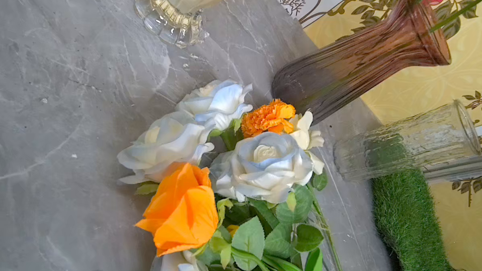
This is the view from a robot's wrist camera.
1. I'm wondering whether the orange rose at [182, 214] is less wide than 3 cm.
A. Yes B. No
B
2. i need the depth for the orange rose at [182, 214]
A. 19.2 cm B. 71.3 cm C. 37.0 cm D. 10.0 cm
A
